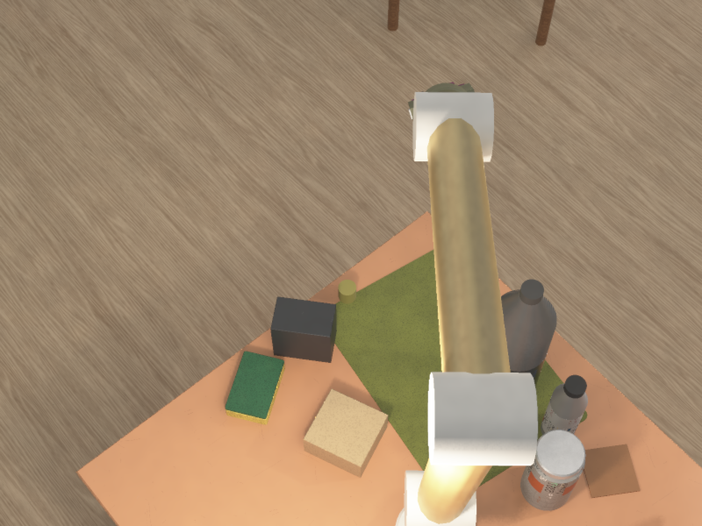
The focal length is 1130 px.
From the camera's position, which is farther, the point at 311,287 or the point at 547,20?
the point at 547,20

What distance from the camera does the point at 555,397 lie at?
62.52 inches

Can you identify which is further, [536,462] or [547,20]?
[547,20]

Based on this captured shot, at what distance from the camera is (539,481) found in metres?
1.55

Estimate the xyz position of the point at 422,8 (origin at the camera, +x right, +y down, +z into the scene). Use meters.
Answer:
(0.186, -0.664, 2.943)

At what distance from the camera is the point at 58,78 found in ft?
9.26

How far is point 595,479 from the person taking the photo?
1651mm

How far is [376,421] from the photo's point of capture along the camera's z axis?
1.65 meters

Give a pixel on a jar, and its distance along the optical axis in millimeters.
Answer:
(553,470), 1512 millimeters

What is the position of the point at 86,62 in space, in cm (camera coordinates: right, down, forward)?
(-66.7, -50.5, 284.8)

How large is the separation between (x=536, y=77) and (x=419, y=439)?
4.598 feet

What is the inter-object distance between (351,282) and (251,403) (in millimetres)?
255

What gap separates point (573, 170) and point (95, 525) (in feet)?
4.42

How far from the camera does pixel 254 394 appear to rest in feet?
5.55

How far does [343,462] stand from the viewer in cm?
163.3

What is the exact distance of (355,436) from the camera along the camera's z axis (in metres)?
1.64

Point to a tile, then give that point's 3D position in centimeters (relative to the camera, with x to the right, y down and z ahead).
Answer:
[610, 471], at (38.0, 30.6, 165.8)

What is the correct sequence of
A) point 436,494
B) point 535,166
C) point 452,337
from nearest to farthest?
point 452,337, point 436,494, point 535,166

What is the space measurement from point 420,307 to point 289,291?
29.88 inches
